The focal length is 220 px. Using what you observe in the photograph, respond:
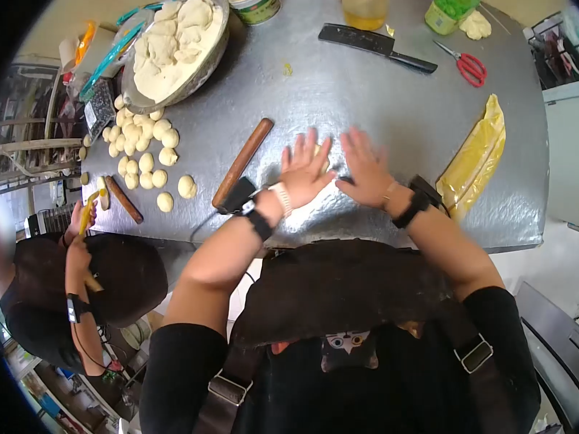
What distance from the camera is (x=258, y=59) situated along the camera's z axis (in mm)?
428

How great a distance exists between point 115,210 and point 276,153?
0.660 meters

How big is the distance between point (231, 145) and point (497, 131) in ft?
2.077

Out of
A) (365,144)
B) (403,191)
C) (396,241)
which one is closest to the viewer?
(403,191)

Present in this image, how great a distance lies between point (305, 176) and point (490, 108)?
494 mm

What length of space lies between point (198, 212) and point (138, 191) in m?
0.261

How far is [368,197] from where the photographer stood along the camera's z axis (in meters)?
0.369

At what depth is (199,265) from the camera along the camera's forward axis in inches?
11.90

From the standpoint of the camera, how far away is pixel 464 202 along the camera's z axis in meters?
0.371

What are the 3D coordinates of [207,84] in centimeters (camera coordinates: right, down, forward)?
(-21.7, -33.4, 46.9)

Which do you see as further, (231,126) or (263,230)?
(231,126)

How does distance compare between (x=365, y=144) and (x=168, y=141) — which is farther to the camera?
(x=168, y=141)

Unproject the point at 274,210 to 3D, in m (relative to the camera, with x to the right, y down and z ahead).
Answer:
(-0.025, -0.011, 0.365)

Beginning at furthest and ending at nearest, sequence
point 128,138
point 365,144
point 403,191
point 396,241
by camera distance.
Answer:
point 128,138
point 396,241
point 365,144
point 403,191

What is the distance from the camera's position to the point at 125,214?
0.636m

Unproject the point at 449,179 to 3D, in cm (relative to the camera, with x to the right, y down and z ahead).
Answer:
(33.3, -7.9, 37.6)

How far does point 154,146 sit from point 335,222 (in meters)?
0.543

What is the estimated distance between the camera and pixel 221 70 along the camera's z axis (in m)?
0.451

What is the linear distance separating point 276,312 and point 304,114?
0.391 meters

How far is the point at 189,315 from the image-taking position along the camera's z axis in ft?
0.855

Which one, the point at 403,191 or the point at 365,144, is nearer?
the point at 403,191

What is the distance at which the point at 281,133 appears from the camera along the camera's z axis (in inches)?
18.09

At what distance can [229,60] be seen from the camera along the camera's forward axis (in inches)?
17.35
